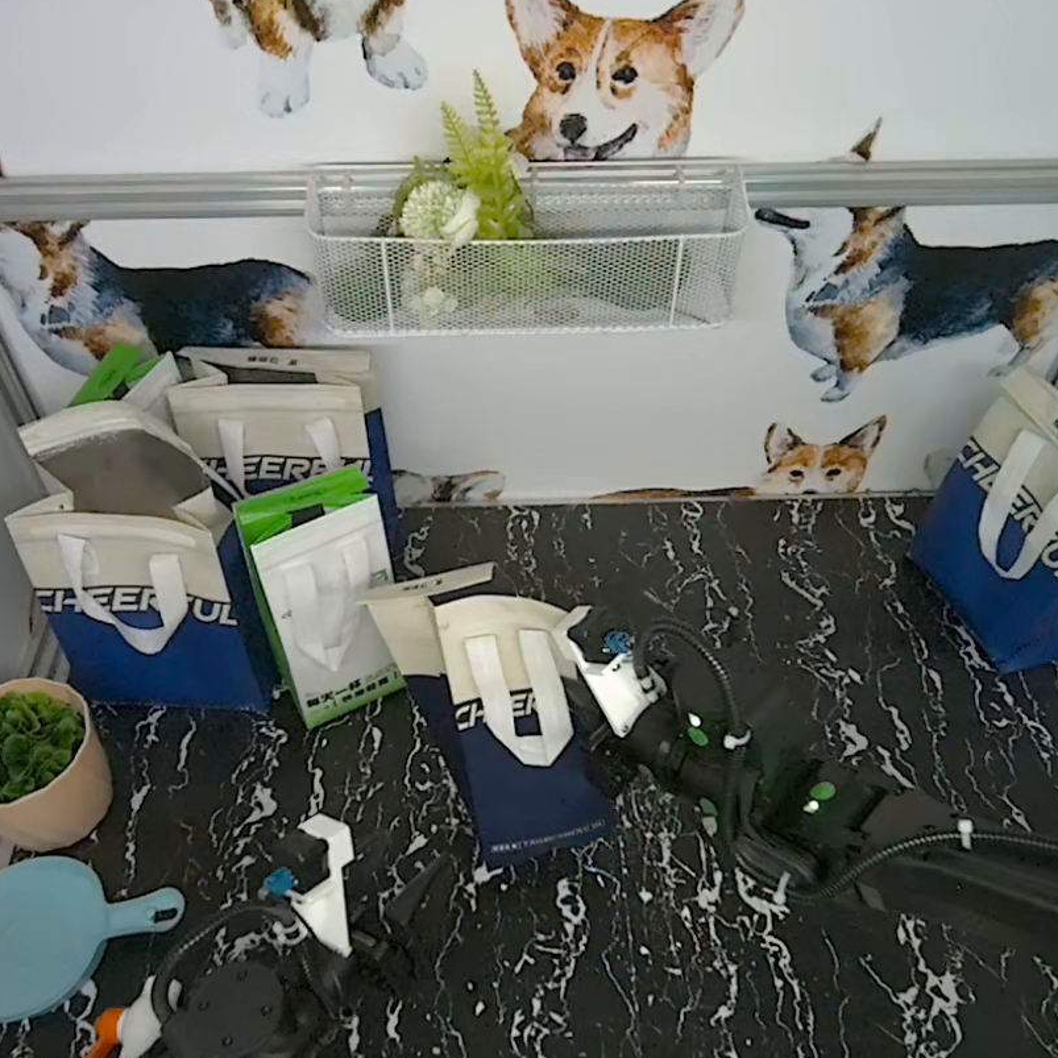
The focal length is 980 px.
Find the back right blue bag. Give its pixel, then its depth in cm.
(1041, 527), 97.2 cm
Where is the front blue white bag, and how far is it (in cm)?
(260, 423), 99.1 cm
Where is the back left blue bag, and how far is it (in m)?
(142, 573), 0.886 m
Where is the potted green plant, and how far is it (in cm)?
(24, 762), 89.5 cm
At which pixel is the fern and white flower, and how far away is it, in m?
(477, 194), 0.836 m
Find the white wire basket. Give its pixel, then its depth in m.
(613, 247), 0.860 m
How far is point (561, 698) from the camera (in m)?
0.775
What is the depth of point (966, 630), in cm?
110.8
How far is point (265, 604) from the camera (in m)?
0.874
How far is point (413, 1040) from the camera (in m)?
0.838
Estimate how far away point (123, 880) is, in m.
0.928
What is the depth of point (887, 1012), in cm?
85.2
